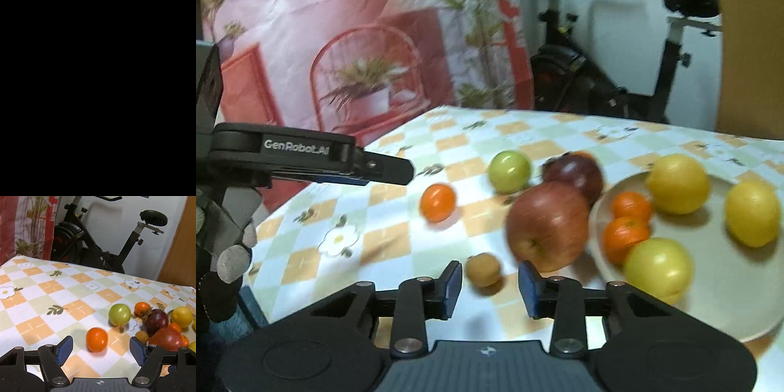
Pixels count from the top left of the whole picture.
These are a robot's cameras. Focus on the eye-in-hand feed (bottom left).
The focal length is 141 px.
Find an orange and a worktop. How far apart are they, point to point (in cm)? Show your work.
Orange: pixel (97, 339), depth ≈ 21.7 cm
Worktop: pixel (32, 299), depth ≈ 29.7 cm
Offset across the image ≈ 16.6 cm
Depth offset = 29.7 − 21.7 = 8.0 cm
Straight-line distance = √(offset across the image² + depth offset²) = √(16.6² + 8.0²) = 18.4 cm
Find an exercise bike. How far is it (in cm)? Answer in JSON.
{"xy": [126, 250], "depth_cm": 100.4}
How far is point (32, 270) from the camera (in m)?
0.41
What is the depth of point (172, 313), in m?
0.33
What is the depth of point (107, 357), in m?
0.23
